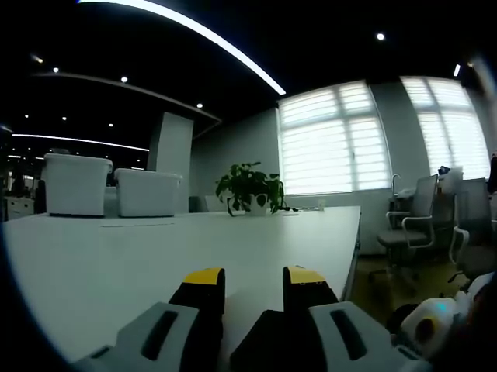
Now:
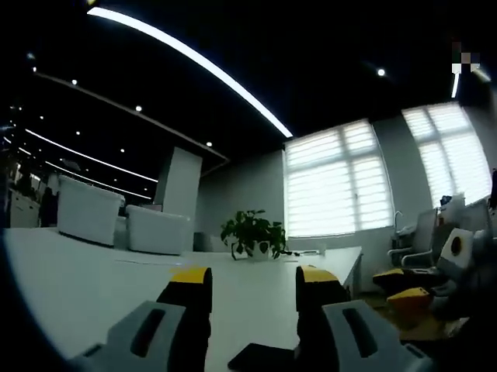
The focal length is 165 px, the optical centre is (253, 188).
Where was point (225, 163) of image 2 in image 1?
[217, 124]
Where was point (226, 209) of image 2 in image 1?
[220, 170]
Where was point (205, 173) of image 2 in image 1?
[197, 136]
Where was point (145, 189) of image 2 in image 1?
[138, 160]
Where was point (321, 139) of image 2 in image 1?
[316, 97]
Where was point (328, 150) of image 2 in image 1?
[323, 108]
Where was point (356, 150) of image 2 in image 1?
[352, 110]
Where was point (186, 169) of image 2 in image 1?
[177, 134]
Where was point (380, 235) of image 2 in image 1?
[378, 196]
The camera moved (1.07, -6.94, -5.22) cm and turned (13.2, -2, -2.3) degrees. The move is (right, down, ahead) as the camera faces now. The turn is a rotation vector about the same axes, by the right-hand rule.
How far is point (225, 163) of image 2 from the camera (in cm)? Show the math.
Match in image 1: (217, 124)
Lens distortion: too large to triangulate
Depth by eye ≈ 414.7 cm
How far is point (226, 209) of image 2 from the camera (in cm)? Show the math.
Match in image 1: (220, 170)
Lens distortion: small
With the camera's turn undone = (220, 170) rotated by (-13.2, 2, 2.3) degrees = (226, 207)
Parallax in y = 207 − 209 = -2 px, too small to triangulate
Depth by eye ≈ 367.5 cm
